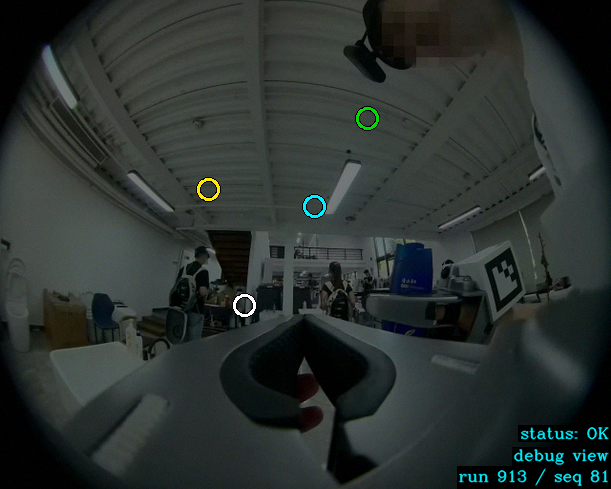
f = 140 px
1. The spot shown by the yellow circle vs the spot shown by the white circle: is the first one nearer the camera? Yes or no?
yes
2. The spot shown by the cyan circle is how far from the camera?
Somewhere near 2.84 m.
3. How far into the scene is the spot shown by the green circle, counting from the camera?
It's about 1.13 m away.
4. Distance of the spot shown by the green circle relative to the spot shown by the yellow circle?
Approximately 2.65 m.
